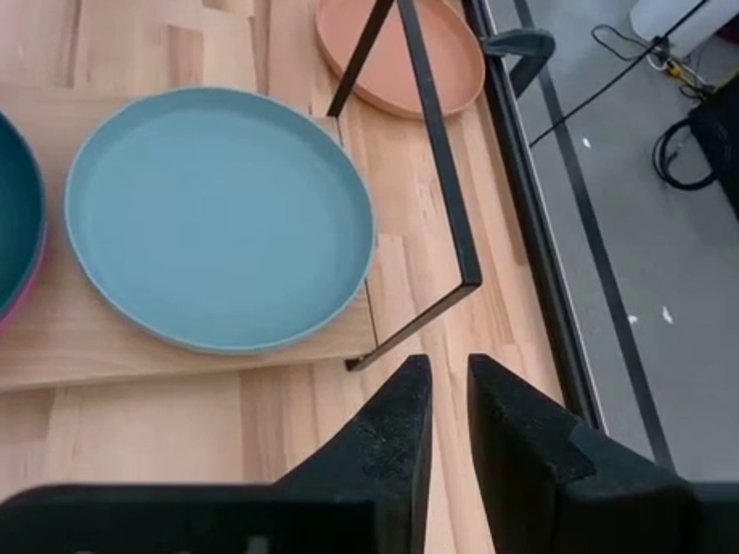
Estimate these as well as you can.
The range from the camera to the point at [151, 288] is 12.4 in.
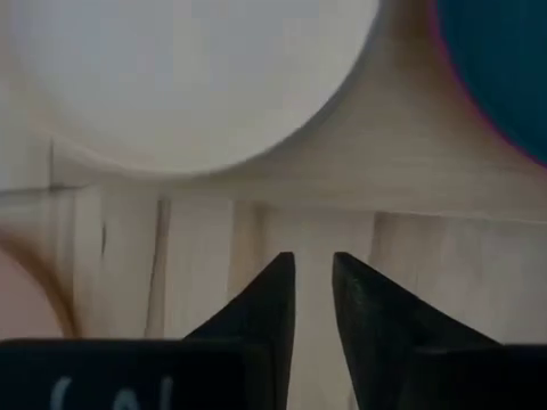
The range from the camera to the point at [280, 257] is 4.0 in.
